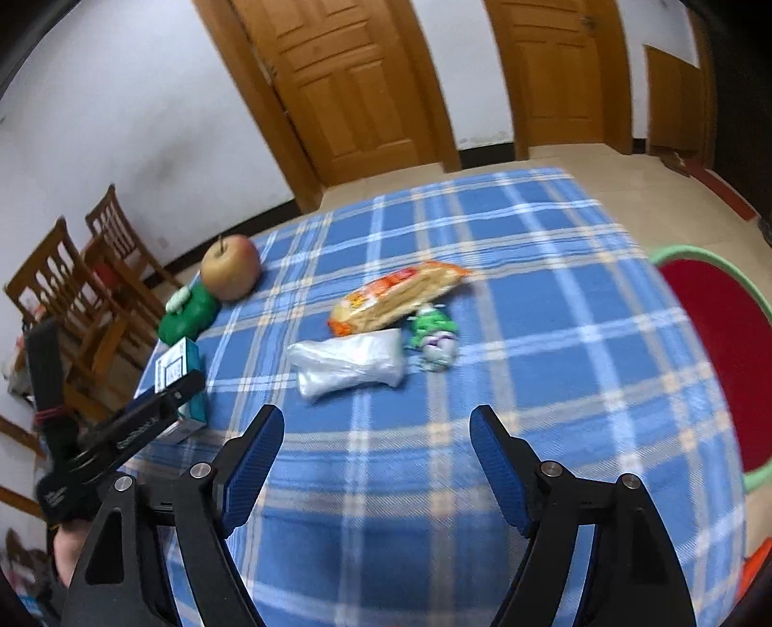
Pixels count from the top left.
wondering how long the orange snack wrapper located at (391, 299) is Around 9.7 centimetres, longest side.
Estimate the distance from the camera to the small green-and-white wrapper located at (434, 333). I'd say 17.4 centimetres.
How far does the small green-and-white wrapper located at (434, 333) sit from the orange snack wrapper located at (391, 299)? It comes to 3.7 centimetres.
